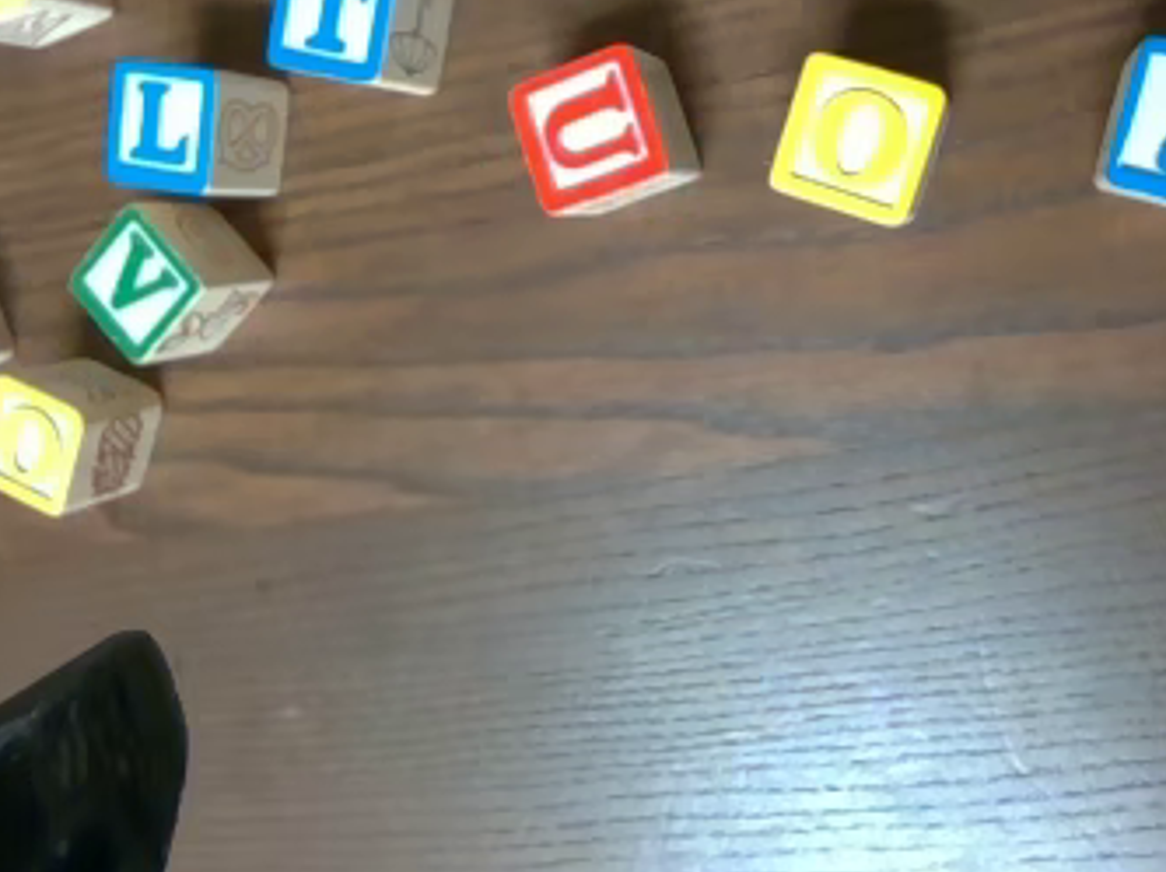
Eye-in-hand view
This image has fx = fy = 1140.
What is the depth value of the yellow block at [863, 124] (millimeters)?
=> ~233 mm.
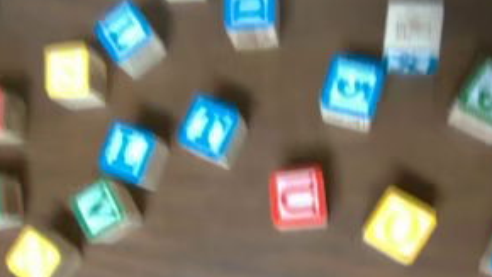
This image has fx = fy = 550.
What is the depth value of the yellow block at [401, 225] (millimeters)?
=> ~302 mm.
